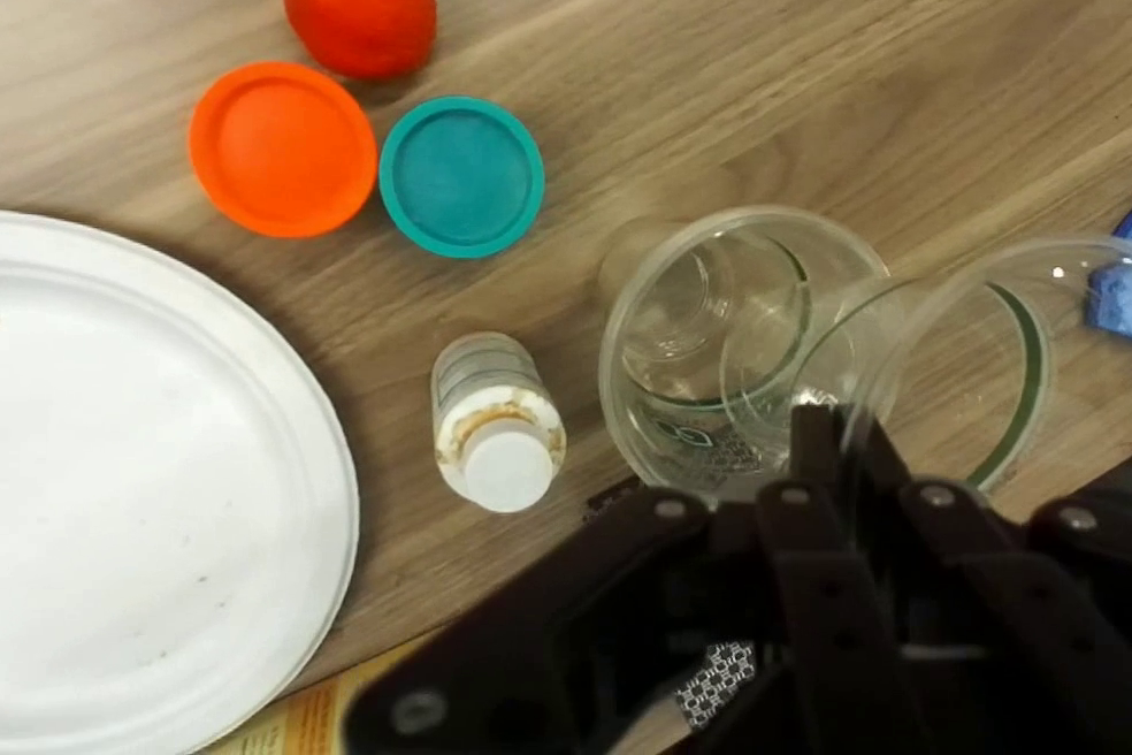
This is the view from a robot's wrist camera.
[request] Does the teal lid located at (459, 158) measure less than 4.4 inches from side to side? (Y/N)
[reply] Y.
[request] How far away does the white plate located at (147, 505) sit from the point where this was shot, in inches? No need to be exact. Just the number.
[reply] 12
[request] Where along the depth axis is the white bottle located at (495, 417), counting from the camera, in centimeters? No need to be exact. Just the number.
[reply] 27
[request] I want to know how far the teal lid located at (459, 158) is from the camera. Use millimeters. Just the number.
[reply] 268
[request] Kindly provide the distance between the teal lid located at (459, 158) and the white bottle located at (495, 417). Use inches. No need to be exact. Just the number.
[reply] 3
